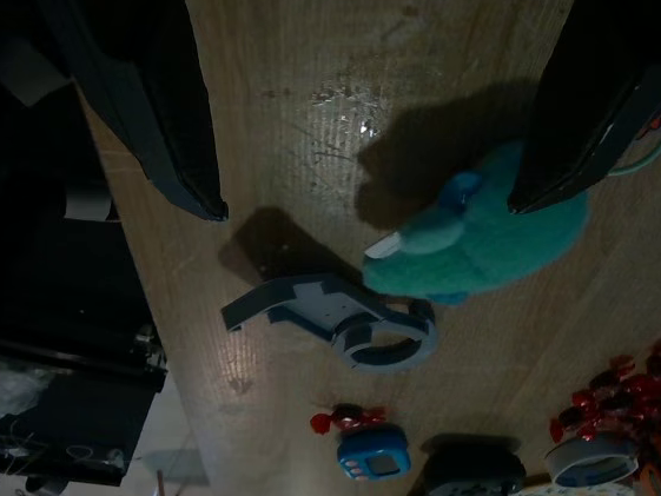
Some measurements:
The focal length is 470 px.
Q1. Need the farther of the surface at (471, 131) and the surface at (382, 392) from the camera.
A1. surface at (382, 392)

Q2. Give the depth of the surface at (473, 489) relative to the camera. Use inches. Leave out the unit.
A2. 16.5

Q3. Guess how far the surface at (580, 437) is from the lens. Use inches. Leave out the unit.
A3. 16.7

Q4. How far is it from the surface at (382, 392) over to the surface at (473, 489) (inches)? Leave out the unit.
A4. 6.1

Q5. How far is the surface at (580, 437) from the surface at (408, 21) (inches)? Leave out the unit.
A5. 16.5

